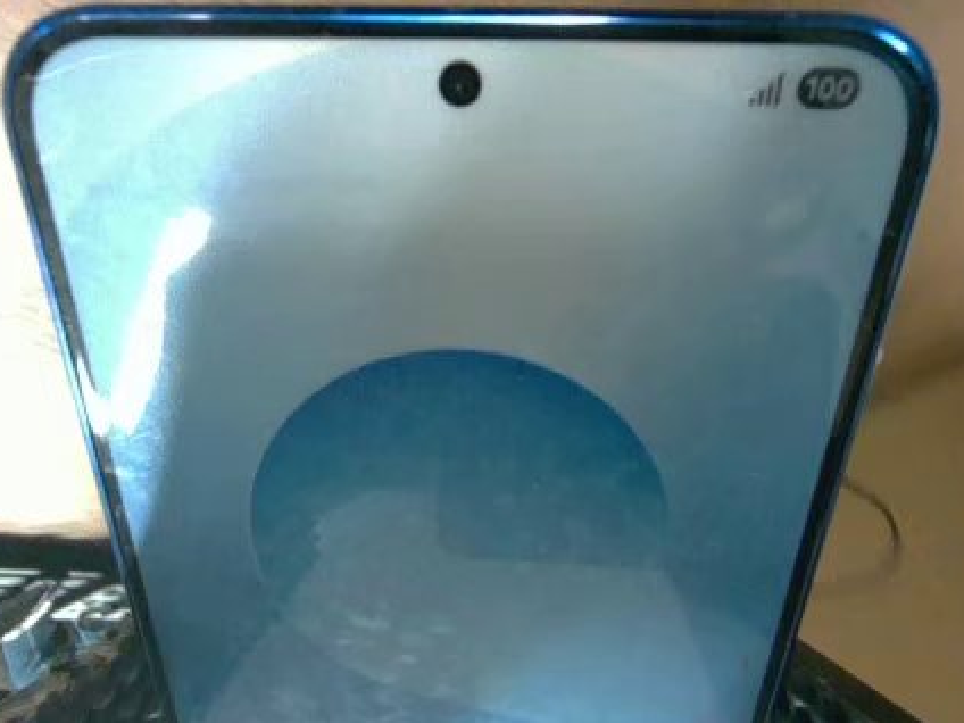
What does the arm have to do, in the gripper's frame, to bring its fingertips to the phone located at (x=471, y=251)? Roughly is fine. That's 0.00 m to the right, 0.06 m up and 0.01 m back.
